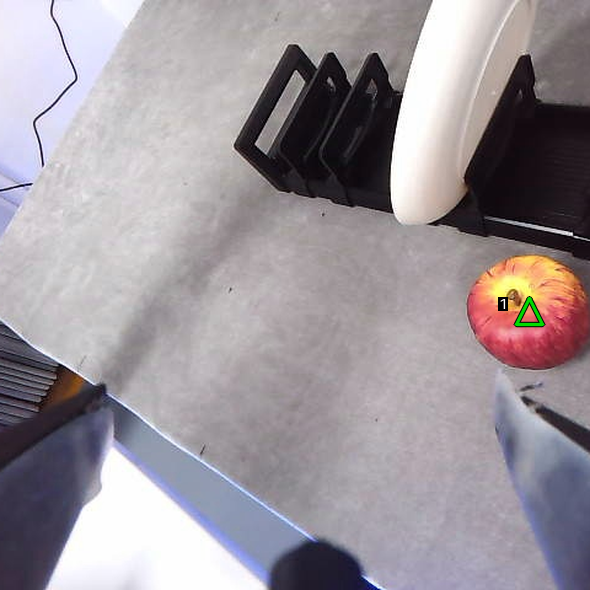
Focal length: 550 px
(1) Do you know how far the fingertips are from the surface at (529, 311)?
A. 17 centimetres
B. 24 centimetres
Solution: B.
